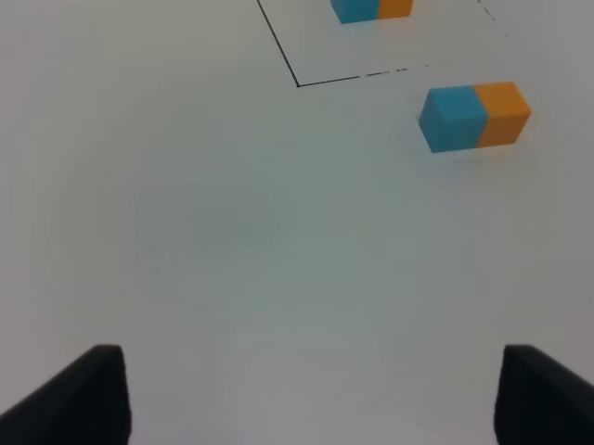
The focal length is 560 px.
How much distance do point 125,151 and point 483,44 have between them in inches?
14.24

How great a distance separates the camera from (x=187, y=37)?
53.5 cm

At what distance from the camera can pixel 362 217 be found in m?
0.419

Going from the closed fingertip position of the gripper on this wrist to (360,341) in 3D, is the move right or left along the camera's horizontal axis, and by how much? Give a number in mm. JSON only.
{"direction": "right", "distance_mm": 34}

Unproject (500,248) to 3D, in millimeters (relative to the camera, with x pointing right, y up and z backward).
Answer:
(144, -17, -411)

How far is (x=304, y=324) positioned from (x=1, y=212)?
0.737 ft

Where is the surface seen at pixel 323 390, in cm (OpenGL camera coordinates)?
(1.3, -9.7, -33.4)

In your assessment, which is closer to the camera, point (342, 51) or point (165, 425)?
point (165, 425)

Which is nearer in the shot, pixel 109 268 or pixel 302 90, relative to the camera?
pixel 109 268

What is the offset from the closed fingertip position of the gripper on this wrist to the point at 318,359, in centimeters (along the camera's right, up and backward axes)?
(0.7, -5.2, -22.2)

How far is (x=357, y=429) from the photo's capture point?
0.322m

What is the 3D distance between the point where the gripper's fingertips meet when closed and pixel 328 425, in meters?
0.215

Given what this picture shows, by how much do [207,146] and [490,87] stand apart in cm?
23.3

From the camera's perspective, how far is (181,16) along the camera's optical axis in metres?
0.556

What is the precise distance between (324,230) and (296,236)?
0.021 metres

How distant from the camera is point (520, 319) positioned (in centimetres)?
37.6

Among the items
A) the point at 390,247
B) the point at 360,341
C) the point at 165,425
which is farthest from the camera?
the point at 390,247

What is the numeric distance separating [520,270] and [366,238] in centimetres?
11.0

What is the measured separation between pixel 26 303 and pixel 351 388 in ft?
0.677

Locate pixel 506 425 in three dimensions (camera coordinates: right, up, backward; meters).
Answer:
(0.040, -0.039, -0.111)

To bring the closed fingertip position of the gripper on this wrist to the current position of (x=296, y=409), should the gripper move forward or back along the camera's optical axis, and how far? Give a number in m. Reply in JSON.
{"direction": "forward", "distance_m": 0.202}

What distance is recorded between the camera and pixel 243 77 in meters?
0.507

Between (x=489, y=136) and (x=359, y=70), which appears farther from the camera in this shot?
(x=359, y=70)

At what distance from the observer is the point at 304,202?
16.63 inches

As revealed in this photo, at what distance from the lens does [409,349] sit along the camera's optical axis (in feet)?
1.166

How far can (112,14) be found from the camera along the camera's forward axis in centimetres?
54.8

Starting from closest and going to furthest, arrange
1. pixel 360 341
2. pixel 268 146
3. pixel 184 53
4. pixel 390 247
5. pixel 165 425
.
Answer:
pixel 165 425 → pixel 360 341 → pixel 390 247 → pixel 268 146 → pixel 184 53
